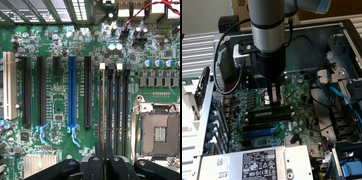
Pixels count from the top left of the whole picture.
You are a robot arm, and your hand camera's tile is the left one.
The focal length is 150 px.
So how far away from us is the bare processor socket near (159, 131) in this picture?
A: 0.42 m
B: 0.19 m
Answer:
B: 0.19 m
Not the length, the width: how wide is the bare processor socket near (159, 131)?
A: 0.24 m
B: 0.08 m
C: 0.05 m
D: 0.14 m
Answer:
C: 0.05 m
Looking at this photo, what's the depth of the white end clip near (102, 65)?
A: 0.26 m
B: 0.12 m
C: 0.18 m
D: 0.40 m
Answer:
C: 0.18 m
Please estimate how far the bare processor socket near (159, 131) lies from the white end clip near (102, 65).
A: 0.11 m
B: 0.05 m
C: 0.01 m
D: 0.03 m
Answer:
A: 0.11 m
